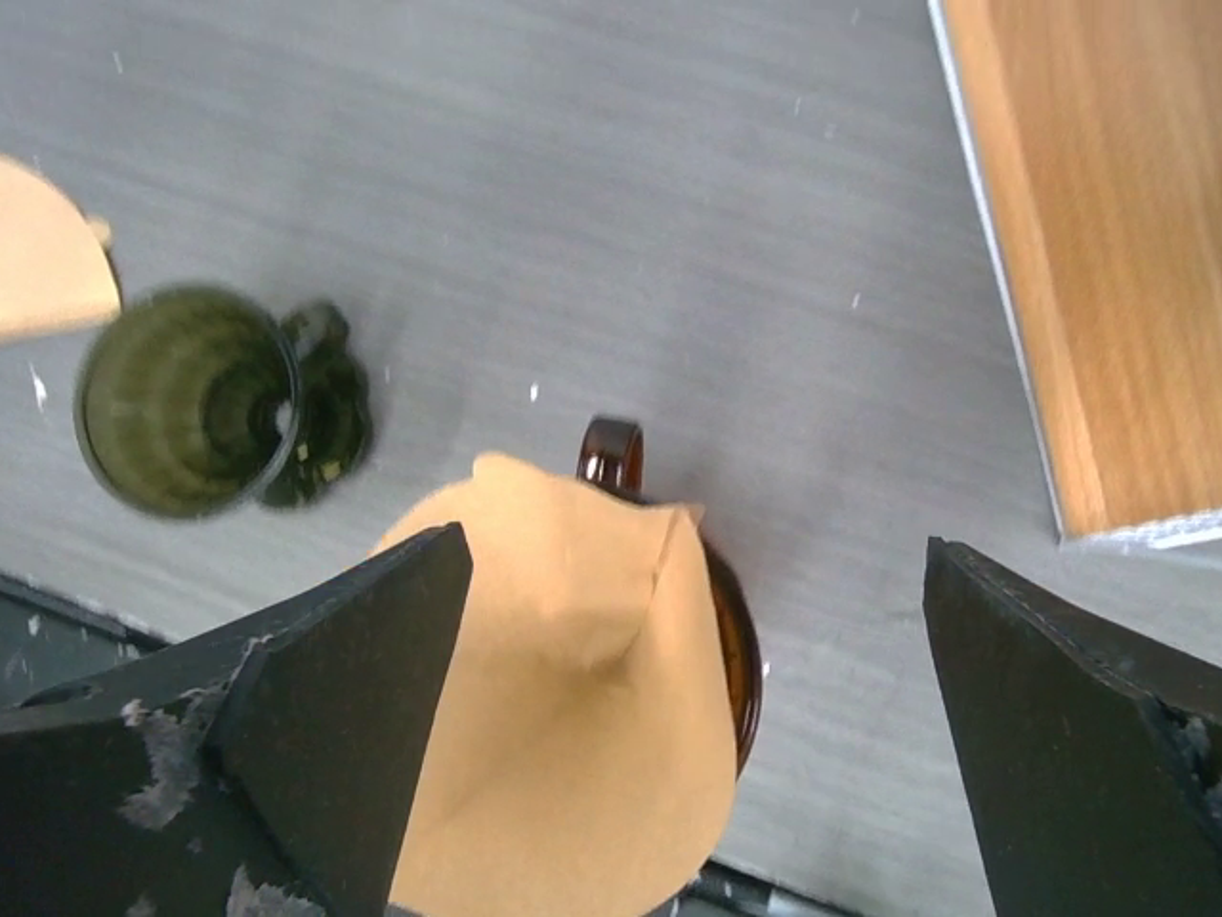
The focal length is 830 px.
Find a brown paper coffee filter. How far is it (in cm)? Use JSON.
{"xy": [20, 281], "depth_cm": 45.6}
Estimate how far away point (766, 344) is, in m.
0.428
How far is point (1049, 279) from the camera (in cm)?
40.8
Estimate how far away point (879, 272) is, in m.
0.426
